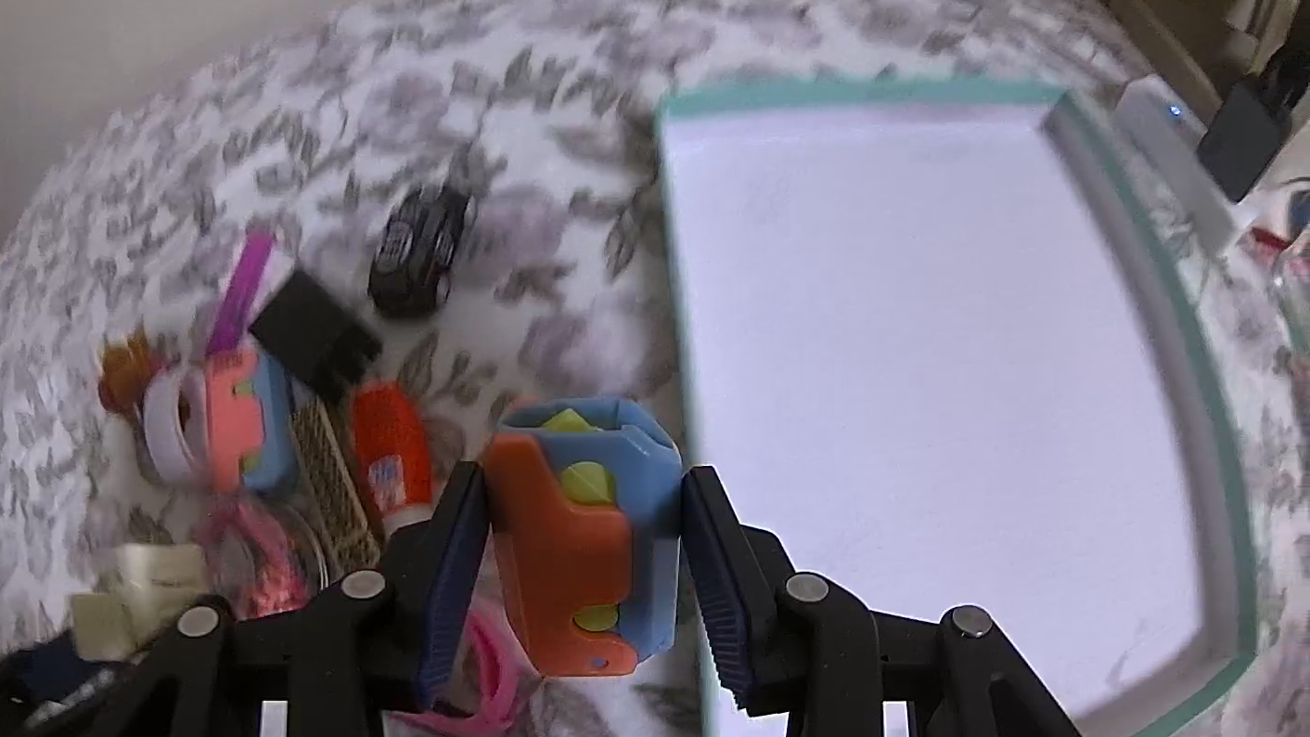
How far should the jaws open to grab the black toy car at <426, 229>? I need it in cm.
3.3
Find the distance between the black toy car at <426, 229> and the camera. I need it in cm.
23.6
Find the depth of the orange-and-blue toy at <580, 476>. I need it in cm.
10.8
